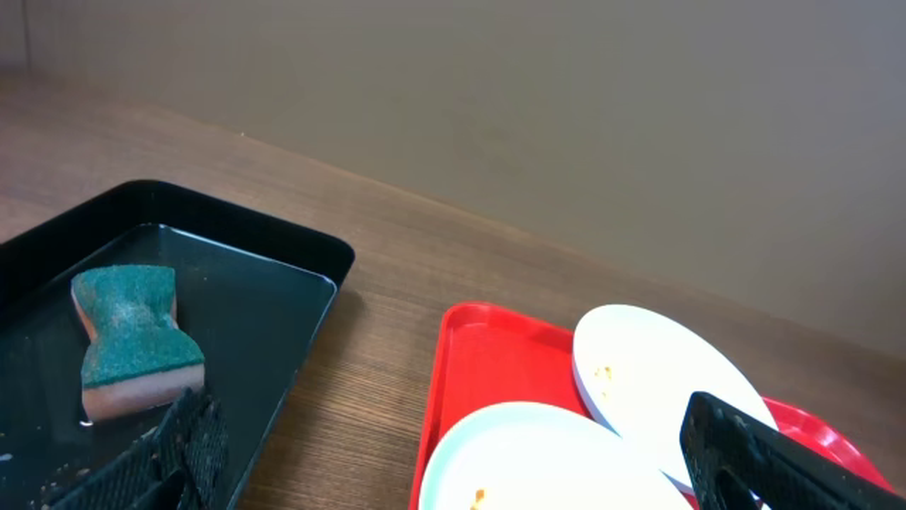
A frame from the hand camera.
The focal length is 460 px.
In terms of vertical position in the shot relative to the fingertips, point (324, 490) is further down.
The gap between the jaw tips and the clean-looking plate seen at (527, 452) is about 23.6 centimetres.
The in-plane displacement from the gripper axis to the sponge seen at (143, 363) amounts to 16.1 centimetres left and 8.2 centimetres down.
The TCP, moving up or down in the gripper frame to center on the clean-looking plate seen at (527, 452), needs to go 17.9 centimetres down.
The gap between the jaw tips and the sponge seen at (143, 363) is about 21.5 centimetres.
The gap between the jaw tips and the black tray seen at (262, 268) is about 32.0 centimetres.
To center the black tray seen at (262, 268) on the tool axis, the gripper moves 15.6 centimetres left and 10.1 centimetres down.
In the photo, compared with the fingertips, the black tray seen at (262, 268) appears higher.
